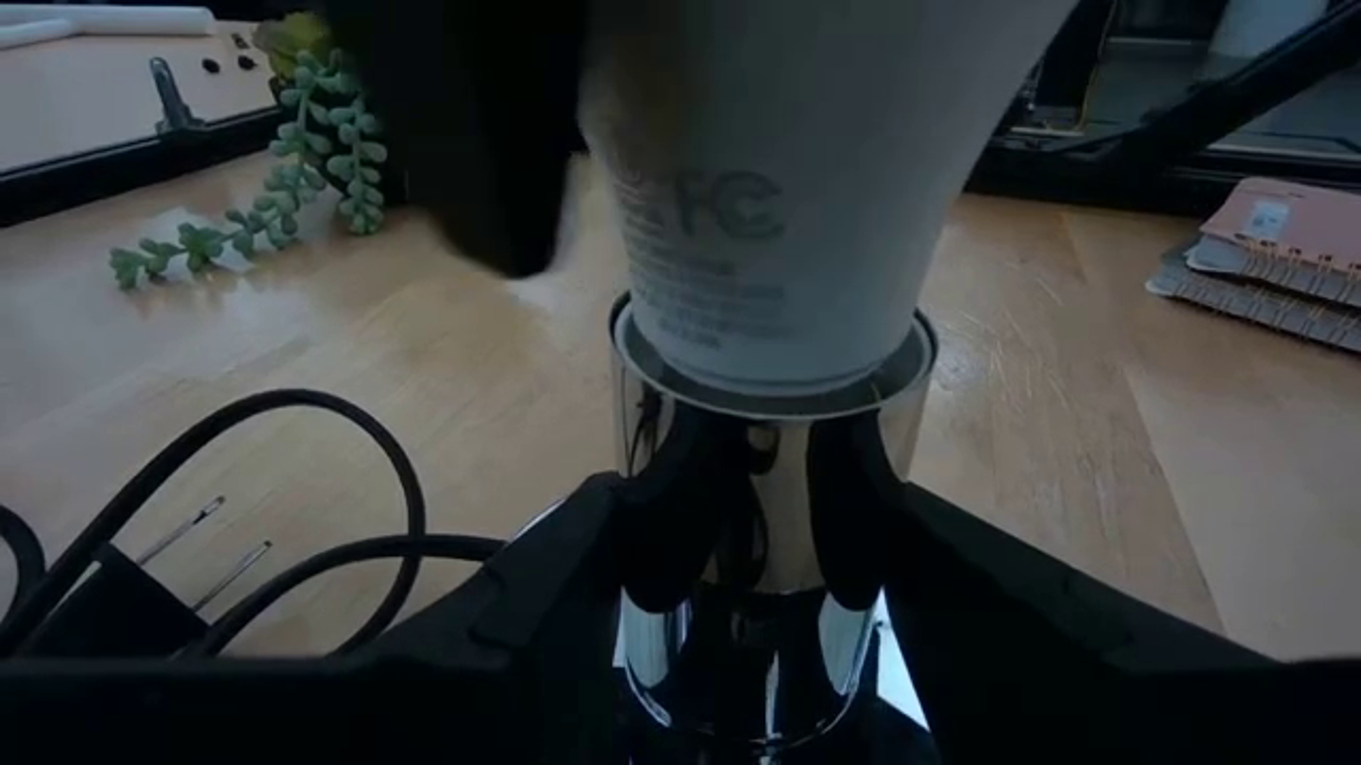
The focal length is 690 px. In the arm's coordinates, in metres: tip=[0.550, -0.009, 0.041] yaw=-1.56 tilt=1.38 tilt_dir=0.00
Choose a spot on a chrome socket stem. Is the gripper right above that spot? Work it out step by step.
Chrome socket stem: at (749, 615)
Going straight down, the gripper lands at: (728, 676)
Error right in the picture: about -0.001 m
Error up in the picture: about -0.021 m, after correcting for the viewing angle (in raw pixels, the point is above the landing spot)
Picture right, in the arm's axes = (cos(yaw), sin(yaw)) = (cos(-1.56), sin(-1.56)) = (0.011, -1.000)
Picture up, in the arm's axes = (-sin(yaw), cos(yaw)) = (1.000, 0.011)
Move = error right * picture right + error up * picture up = -0.001 * (0.011, -1.000) + (-0.021) * (1.000, 0.011) = (-0.021, 0.001) m
Target = tip + move = (0.550, -0.009) + (-0.021, 0.001) = (0.529, -0.008) m
Length of the move = sqrt((-0.021)^2 + 0.001^2) = 0.021 m
Lined up (within 0.02 m)? 0.021 >= 0.02, so no
